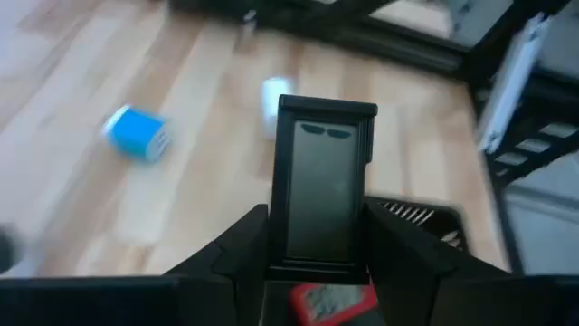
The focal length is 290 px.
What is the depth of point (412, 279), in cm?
6.7
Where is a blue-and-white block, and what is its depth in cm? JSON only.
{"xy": [133, 129], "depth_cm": 25.0}
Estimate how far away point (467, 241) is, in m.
0.231
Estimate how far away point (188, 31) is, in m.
0.383
